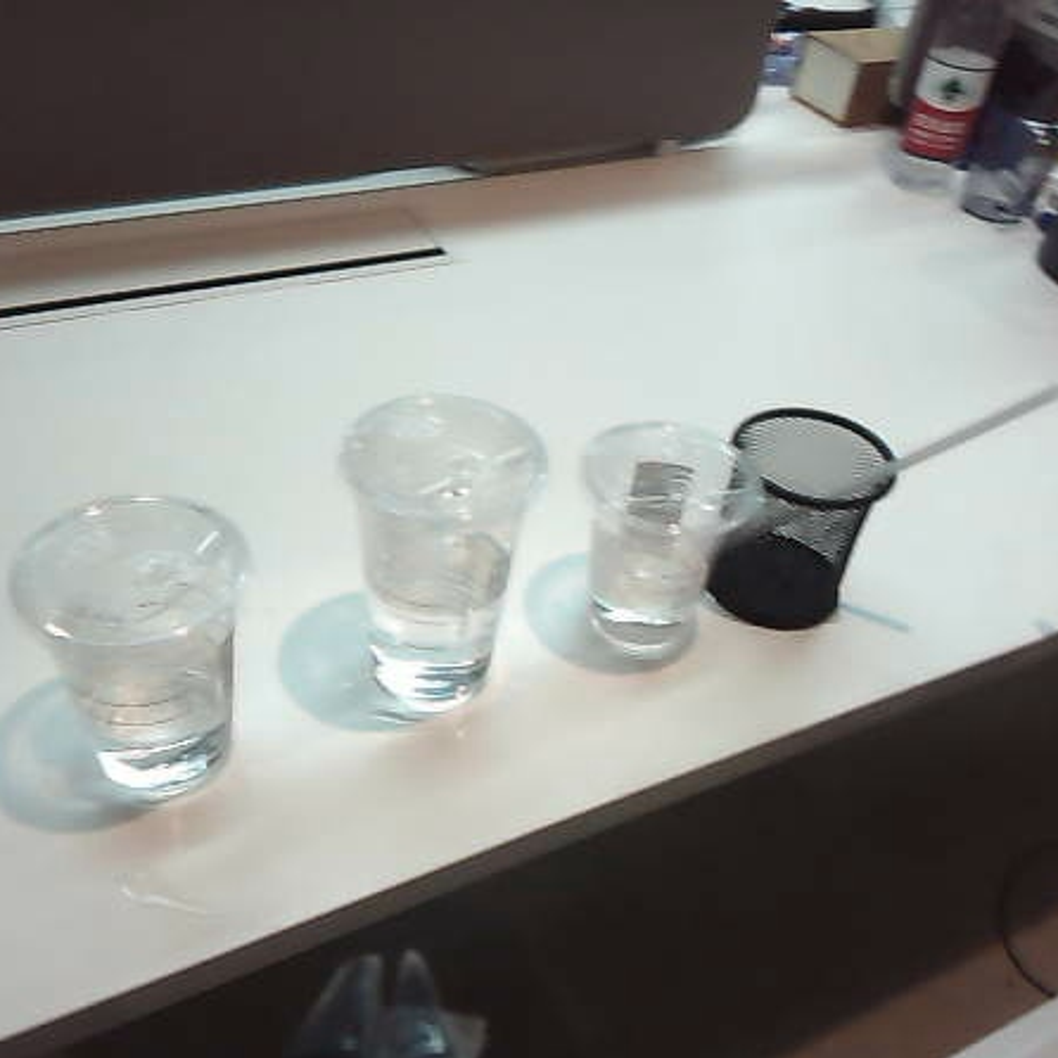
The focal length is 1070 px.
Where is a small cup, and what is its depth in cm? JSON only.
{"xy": [126, 587], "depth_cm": 45.0}
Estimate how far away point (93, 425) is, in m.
0.734
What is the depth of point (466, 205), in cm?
103.7
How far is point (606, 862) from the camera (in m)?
1.348
